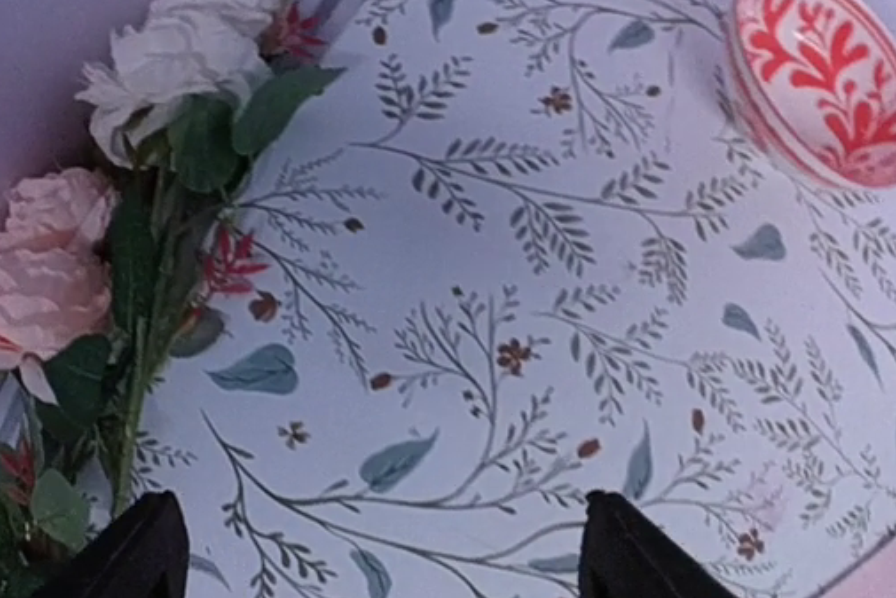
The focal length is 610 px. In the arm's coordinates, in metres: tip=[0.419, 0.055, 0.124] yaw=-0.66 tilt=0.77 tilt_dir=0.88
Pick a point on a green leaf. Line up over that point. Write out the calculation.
Green leaf: pixel (284, 93)
Where the gripper would land: (374, 471)
Gap right in the picture ≈ -0.036 m
Gap up in the picture ≈ 0.146 m
Picture right, in the arm's axes = (cos(yaw), sin(yaw)) = (cos(-0.66), sin(-0.66)) = (0.790, -0.613)
Picture up, in the arm's axes = (-sin(yaw), cos(yaw)) = (0.613, 0.790)
Move = gap right · picture right + gap up · picture up = -0.036 · (0.790, -0.613) + 0.146 · (0.613, 0.790) = (0.061, 0.137) m
Target = tip + move = (0.419, 0.055) + (0.061, 0.137) = (0.480, 0.192) m
Distance to move = √(0.061² + 0.137²) = 0.150 m
Lined up before the move (within 0.02 m)? 0.150 ≥ 0.02, so no
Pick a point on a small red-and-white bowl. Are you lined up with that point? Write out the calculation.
Small red-and-white bowl: pixel (824, 96)
Where the gripper would land: (374, 471)
Gap right in the picture ≈ 0.227 m
Gap up in the picture ≈ 0.157 m
Picture right, in the arm's axes = (cos(yaw), sin(yaw)) = (cos(-0.66), sin(-0.66)) = (0.790, -0.613)
Picture up, in the arm's axes = (-sin(yaw), cos(yaw)) = (0.613, 0.790)
Move = gap right · picture right + gap up · picture up = 0.227 · (0.790, -0.613) + 0.157 · (0.613, 0.790) = (0.276, -0.015) m
Target = tip + move = (0.419, 0.055) + (0.276, -0.015) = (0.695, 0.040) m
Distance to move = √(0.276² + (-0.015)²) = 0.276 m
Lined up (within 0.02 m)? 0.276 ≥ 0.02, so no
